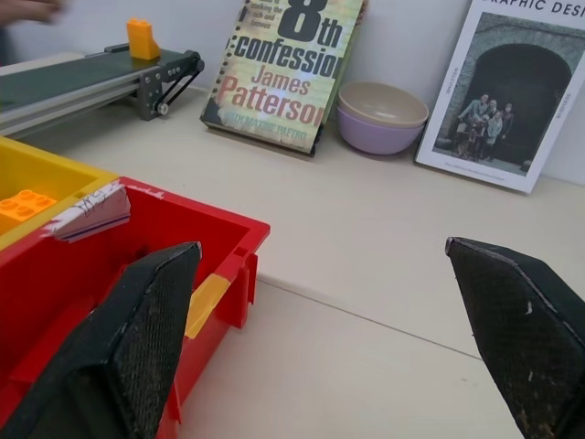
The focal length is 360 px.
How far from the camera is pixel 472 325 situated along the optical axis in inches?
3.60

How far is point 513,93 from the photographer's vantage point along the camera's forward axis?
472mm

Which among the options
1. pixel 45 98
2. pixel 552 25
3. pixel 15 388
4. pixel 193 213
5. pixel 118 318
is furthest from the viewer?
pixel 552 25

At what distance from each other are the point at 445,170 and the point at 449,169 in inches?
0.54

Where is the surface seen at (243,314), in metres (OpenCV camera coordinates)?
(-0.029, 0.061, 0.234)

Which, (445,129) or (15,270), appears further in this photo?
(445,129)

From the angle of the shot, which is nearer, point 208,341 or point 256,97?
point 208,341

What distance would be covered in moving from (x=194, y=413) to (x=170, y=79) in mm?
482

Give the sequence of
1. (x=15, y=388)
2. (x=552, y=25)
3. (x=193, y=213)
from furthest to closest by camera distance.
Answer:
(x=552, y=25)
(x=193, y=213)
(x=15, y=388)

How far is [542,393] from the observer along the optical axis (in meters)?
0.065

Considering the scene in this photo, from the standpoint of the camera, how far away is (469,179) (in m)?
0.515

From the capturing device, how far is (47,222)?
208mm

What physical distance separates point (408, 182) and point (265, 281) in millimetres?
276

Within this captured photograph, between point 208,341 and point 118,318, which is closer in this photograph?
point 118,318

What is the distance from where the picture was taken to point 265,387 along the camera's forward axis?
22.8 cm

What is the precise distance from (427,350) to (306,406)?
0.106 metres

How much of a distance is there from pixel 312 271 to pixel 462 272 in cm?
22.9

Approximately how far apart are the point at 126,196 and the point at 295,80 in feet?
1.043

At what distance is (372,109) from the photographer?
0.560 meters

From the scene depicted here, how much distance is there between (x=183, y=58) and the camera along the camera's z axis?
55.8 cm

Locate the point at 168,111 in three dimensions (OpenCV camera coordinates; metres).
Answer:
(-0.190, -0.173, 0.569)

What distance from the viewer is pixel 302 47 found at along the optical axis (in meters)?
0.491

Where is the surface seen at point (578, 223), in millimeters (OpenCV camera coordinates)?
(374, 5, 459)
